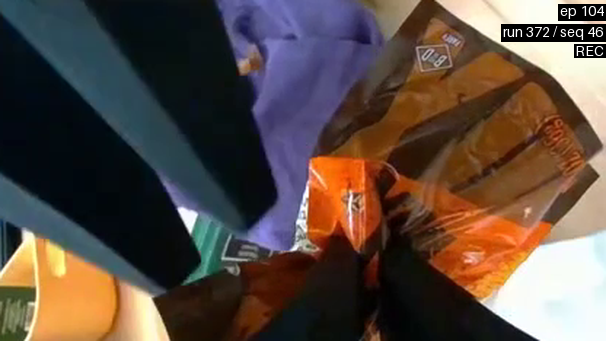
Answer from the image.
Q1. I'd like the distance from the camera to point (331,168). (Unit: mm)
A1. 105 mm

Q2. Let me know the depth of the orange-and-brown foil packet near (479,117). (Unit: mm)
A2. 104 mm

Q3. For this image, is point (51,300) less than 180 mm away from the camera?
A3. nope

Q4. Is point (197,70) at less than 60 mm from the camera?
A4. nope

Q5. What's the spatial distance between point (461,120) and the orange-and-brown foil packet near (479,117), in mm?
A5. 4 mm

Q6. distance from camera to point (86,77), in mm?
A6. 65 mm

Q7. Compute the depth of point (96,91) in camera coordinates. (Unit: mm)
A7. 66 mm

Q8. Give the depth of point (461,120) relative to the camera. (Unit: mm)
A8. 104 mm

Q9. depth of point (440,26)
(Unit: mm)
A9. 110 mm

